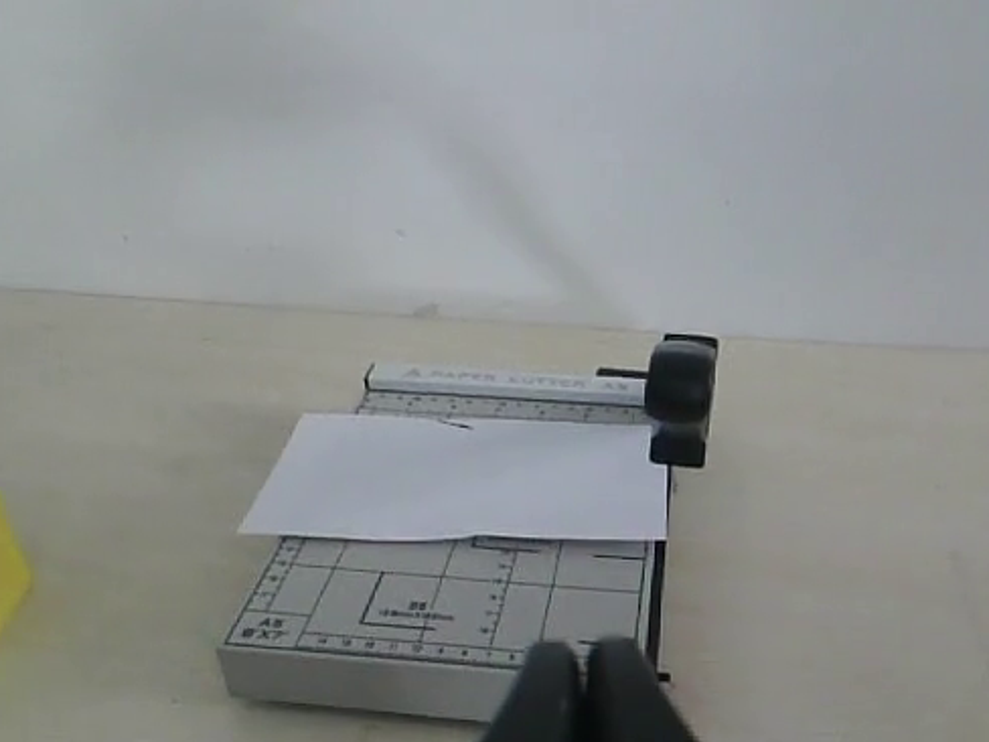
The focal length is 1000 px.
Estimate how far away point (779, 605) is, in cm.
48.4
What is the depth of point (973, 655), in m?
0.457
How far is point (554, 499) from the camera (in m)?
0.491
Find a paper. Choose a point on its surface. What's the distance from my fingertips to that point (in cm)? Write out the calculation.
Where the fingertips would meet: pixel (582, 709), depth ≈ 12.0 cm
Paper: pixel (357, 477), depth ≈ 50.7 cm
Forward = object depth − fingertip depth = 50.7 − 12.0 = 38.7 cm
Right of the fingertips ≈ -11.6 cm
Down from the fingertips ≈ -1.5 cm
Total distance = √(forward² + right² + down²) = √(38.7² + (-11.6)² + (-1.5)²) = 40.4 cm
